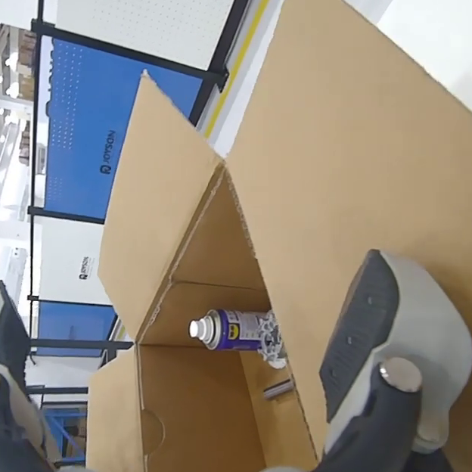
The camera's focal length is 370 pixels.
Please work out how wide the spray can at (x=223, y=330) is. (in m)
=> roughly 0.040 meters
The spray can at (x=223, y=330) — how long is it (m)?
=> roughly 0.076 meters
